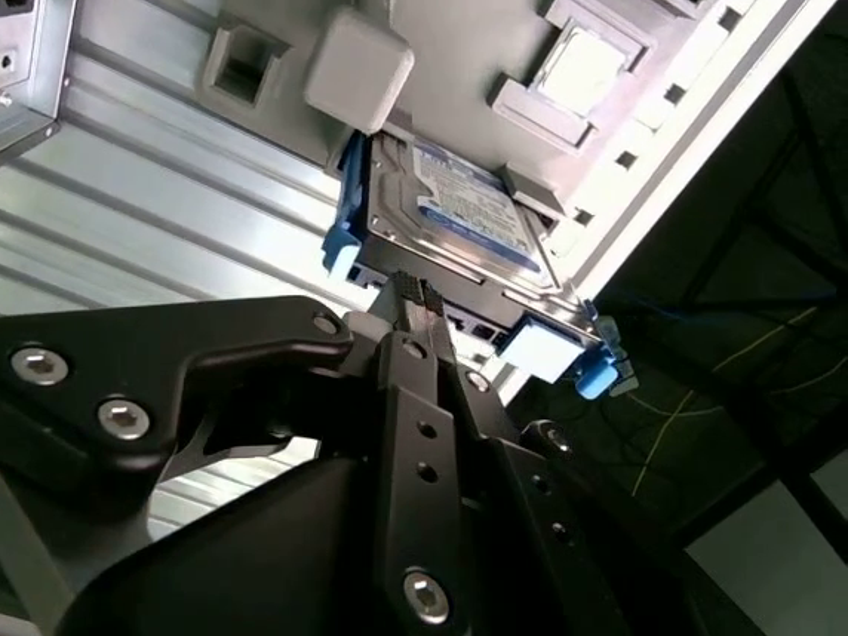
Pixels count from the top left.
<question>From this vantage point, how far off is the grey moulded fixture in inches? A rough figure will do. Use a full sentence.</question>
<answer>The scene depth at the grey moulded fixture is 7 inches.</answer>
<question>Give your best guess for how wide the grey moulded fixture is. (in inches) A rough figure will do. Use a full sentence.</question>
<answer>The grey moulded fixture is roughly 1 inch across.</answer>
<question>What distance is the disk from the camera at in inches? A rough figure will do. Use a full sentence.</question>
<answer>The image puts the disk at a depth of 10 inches.</answer>
<question>How far do you reckon the disk at (455, 214) is from the grey moulded fixture at (360, 65) in inches? A rough figure will do. Use a full sentence.</question>
<answer>The distance from the disk to the grey moulded fixture is 3 inches.</answer>
